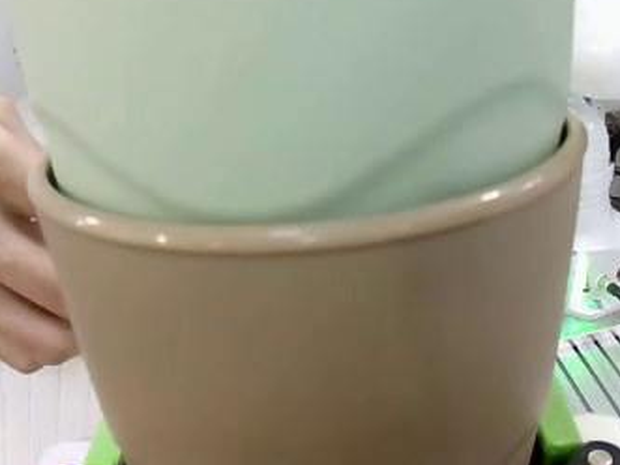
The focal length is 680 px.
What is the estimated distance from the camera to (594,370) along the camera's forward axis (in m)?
0.752

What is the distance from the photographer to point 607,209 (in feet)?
2.728

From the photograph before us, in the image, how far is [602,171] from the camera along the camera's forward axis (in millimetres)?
799

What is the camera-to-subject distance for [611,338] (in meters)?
0.798

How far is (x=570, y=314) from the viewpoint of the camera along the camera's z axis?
843 millimetres
